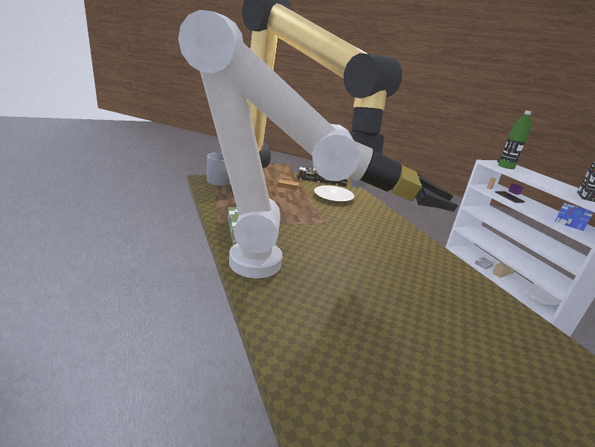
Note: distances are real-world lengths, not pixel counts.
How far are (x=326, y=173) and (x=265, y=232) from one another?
0.17 meters

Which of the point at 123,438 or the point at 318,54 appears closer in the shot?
the point at 318,54

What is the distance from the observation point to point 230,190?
1.19 metres

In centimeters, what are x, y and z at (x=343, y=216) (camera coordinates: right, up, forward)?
(14.9, 2.3, 113.3)

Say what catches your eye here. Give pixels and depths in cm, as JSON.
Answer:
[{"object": "plate", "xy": [334, 194], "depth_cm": 128.7}, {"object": "block", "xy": [288, 184], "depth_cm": 128.6}, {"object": "mug", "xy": [217, 170], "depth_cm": 121.3}]

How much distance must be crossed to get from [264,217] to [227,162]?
131 mm

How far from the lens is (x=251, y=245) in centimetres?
75.2

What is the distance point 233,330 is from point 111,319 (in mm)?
566

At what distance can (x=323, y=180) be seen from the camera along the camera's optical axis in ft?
4.53

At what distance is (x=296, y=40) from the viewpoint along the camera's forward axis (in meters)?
0.89

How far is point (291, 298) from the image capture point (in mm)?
737

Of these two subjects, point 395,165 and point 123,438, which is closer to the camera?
point 395,165

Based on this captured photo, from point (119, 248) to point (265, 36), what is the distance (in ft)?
5.61

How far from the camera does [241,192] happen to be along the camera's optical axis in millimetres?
716

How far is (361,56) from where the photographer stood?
2.518ft

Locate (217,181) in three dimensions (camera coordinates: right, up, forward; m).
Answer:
(-0.278, 0.146, 1.231)

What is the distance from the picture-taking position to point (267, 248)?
2.478 ft

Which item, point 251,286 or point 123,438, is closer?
point 251,286
